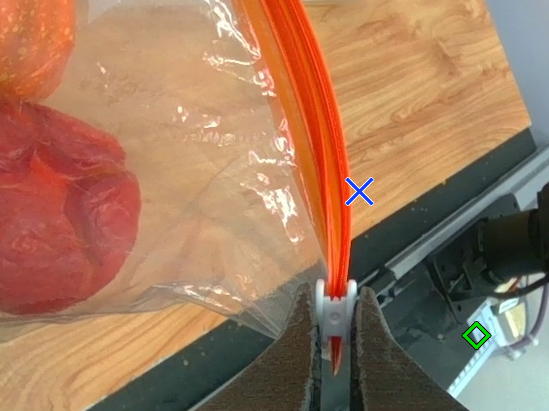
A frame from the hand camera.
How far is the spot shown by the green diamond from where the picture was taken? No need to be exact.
23 inches
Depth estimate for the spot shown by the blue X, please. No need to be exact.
20 inches
